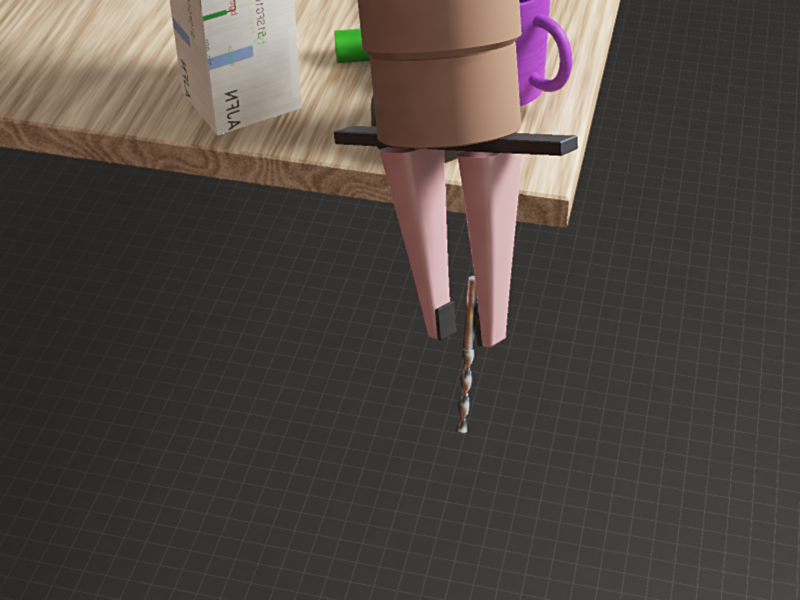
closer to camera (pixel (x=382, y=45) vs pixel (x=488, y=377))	pixel (x=382, y=45)
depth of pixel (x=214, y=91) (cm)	103.5
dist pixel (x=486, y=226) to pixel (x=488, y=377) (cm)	136.1
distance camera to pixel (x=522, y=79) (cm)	107.1
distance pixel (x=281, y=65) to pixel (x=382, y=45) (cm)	51.0
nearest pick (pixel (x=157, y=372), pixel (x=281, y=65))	pixel (x=281, y=65)
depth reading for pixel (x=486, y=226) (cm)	57.8
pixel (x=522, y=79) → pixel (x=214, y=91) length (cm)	23.8
